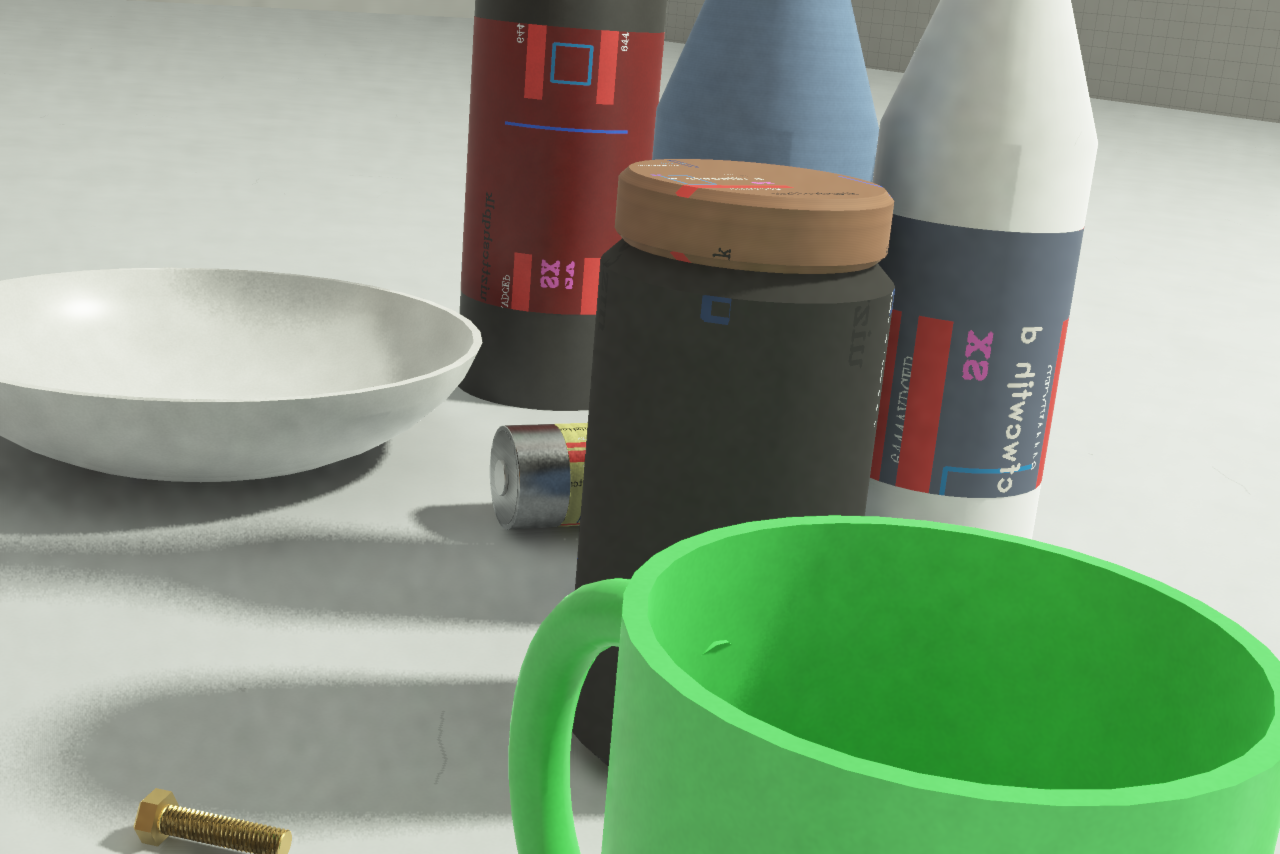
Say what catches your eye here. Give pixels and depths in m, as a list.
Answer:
- bolt (204,827): 0.300 m

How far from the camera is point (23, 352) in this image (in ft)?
1.838

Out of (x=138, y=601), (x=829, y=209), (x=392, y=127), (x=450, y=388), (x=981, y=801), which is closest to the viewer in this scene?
(x=981, y=801)

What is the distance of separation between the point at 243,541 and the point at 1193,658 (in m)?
0.323

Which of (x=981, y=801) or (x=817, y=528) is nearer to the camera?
(x=981, y=801)

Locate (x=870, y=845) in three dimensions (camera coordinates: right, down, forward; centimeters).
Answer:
(2.2, 4.1, 14.9)

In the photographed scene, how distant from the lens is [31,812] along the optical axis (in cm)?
31.1

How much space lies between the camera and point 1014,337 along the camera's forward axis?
41.6 centimetres

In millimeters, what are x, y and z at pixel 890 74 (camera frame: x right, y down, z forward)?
(538, -757, 3292)

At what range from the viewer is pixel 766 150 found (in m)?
0.386

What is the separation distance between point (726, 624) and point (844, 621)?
0.065 feet

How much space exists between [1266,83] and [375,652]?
2790mm

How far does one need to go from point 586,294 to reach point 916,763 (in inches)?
15.69

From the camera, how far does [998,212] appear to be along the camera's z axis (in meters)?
0.405

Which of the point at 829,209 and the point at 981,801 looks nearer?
the point at 981,801

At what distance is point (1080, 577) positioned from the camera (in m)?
0.211

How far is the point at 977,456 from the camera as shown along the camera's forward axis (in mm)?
424

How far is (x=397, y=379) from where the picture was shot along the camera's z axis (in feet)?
1.902
